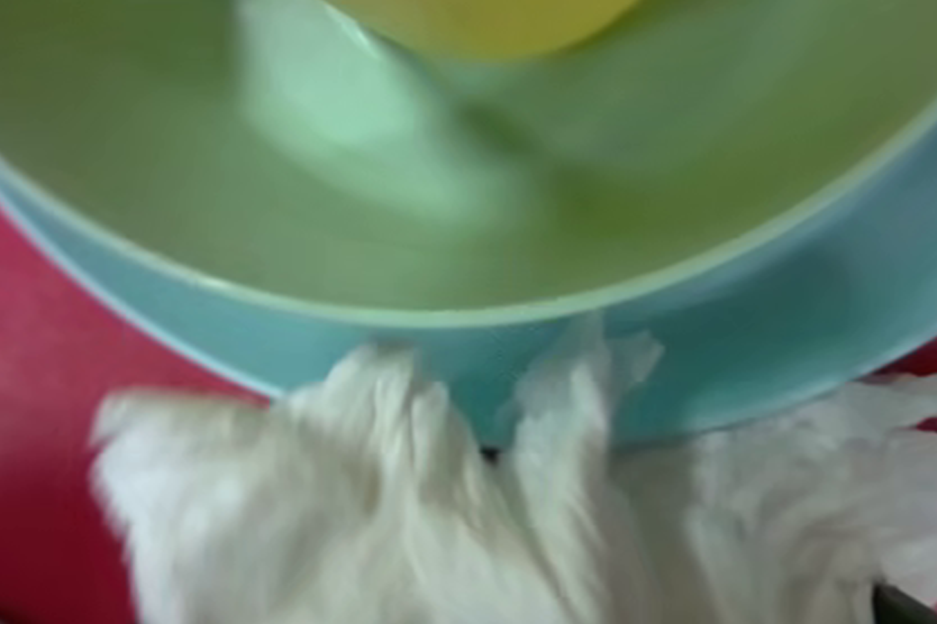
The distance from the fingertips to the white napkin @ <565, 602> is 1.1 inches.
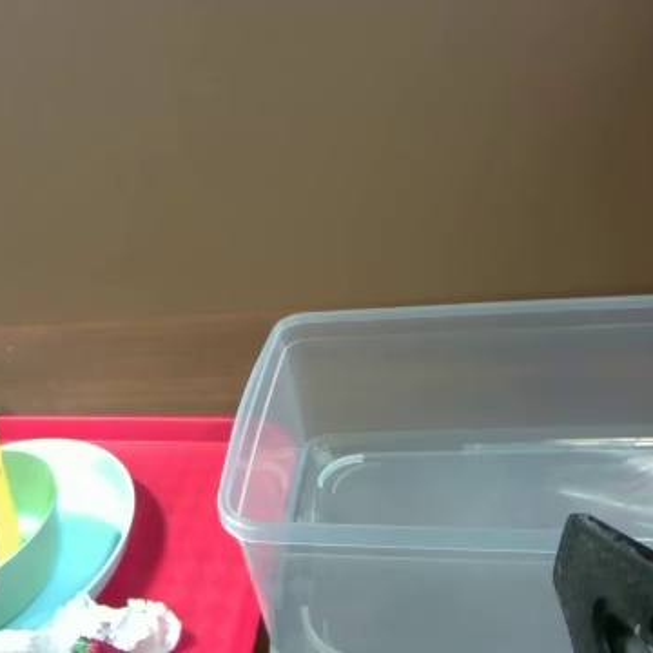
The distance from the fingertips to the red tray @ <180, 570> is 10.0 inches.
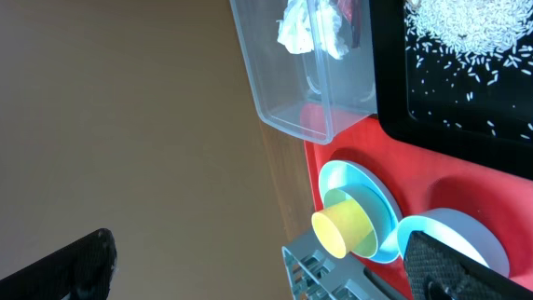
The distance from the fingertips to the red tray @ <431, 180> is 13.6 inches.
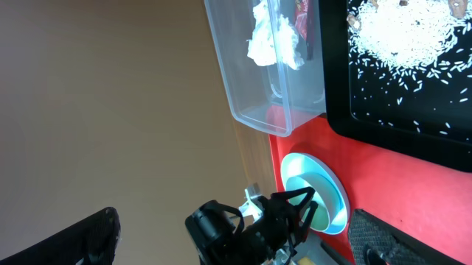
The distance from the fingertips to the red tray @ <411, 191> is 13.2 inches.
